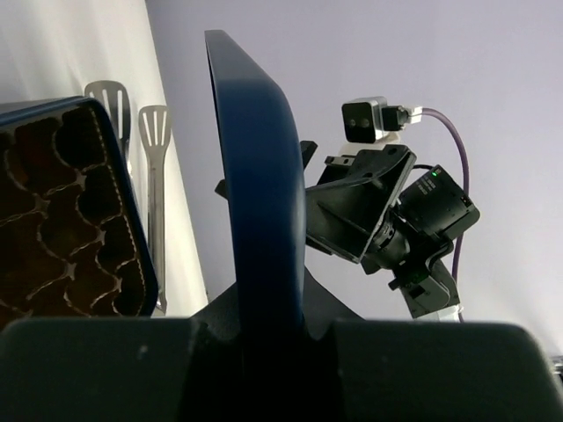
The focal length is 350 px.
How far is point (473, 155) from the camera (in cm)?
72.7
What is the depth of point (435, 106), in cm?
68.5
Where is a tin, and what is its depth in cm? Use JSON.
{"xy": [71, 220], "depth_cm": 23.0}
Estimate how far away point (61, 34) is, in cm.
30.4
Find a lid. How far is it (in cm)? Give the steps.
Pixel: (255, 202)
Edges: (227, 186), (303, 176)
Apparent span = √((303 - 227)² + (186 - 176)²) = 77 px
Real span ≈ 1.4 cm
Depth = focal length · real span / apparent span = 350 · 1.4 / 77 = 6.4 cm
